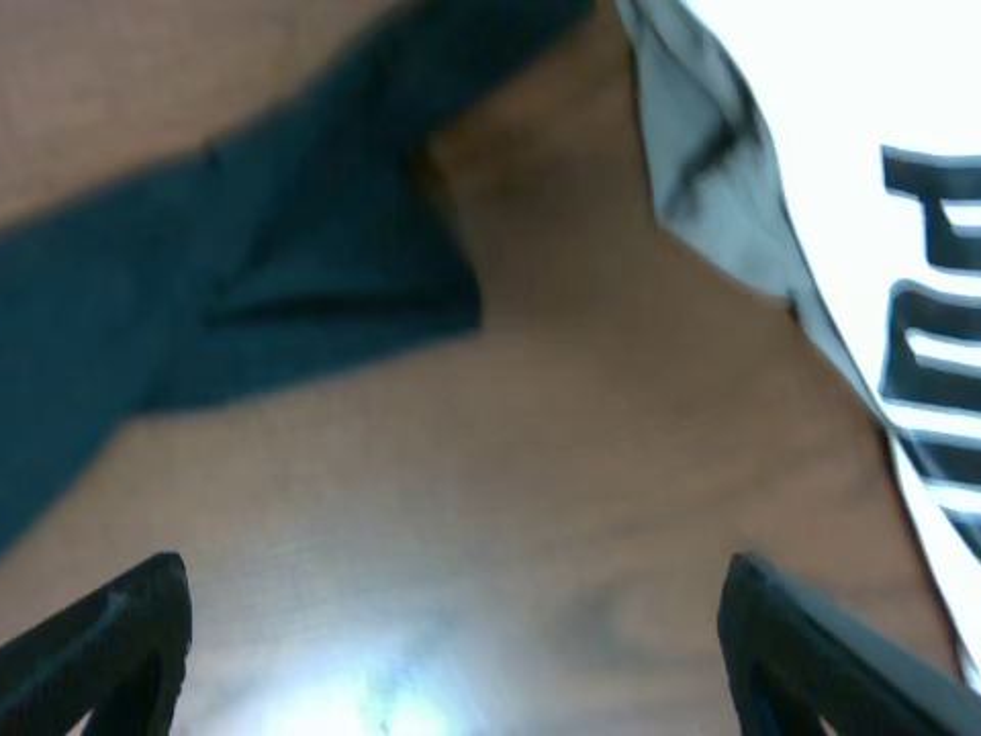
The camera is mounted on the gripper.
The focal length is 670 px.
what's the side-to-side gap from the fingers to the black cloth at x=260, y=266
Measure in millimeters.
left 86 mm
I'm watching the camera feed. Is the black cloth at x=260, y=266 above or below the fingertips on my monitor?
above
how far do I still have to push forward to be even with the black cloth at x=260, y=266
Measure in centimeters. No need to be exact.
21 cm
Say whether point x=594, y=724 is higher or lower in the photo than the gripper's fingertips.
lower
